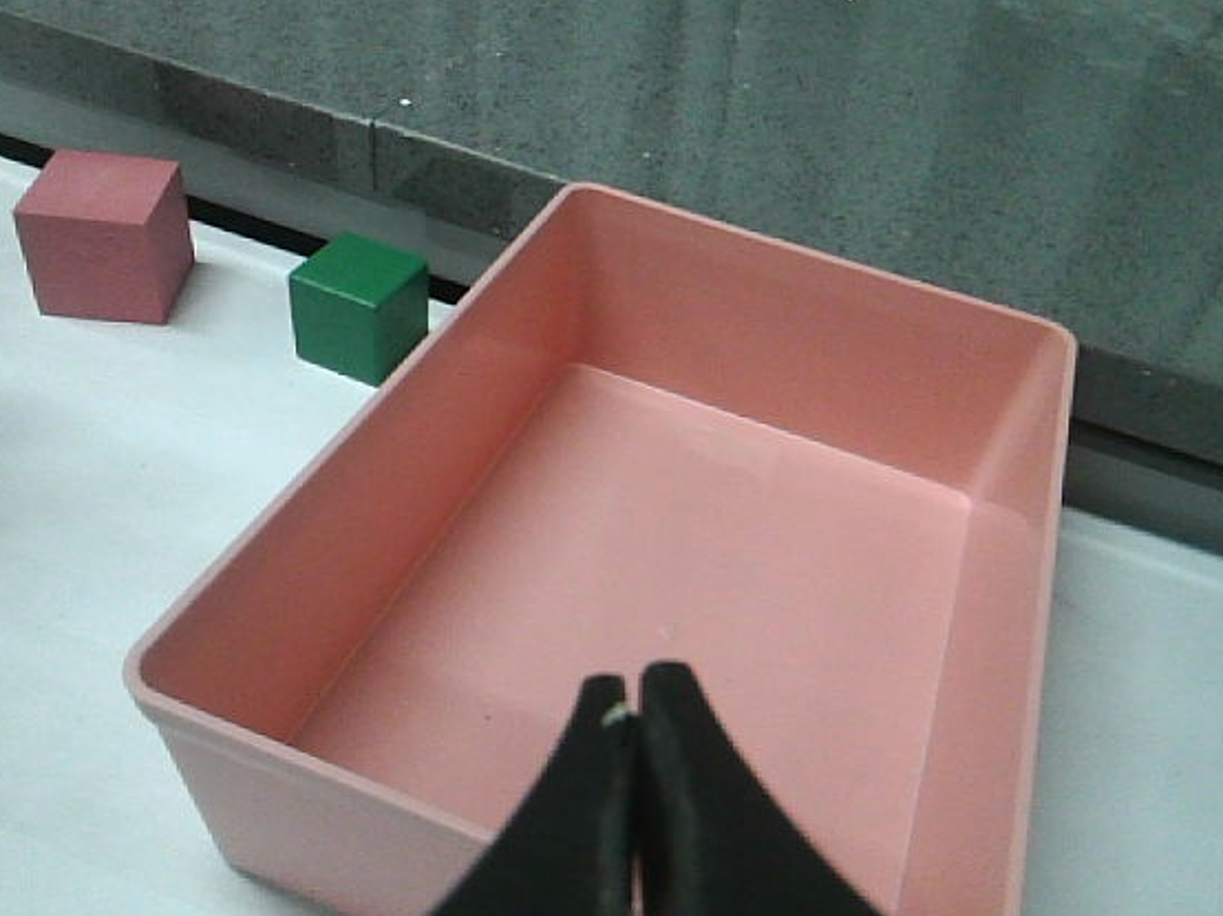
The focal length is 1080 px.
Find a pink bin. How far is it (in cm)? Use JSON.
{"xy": [758, 460], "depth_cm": 52.7}
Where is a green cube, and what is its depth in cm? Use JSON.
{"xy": [360, 292], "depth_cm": 51.0}
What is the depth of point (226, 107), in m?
0.56
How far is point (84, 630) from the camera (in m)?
0.41
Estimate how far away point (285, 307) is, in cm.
57.2
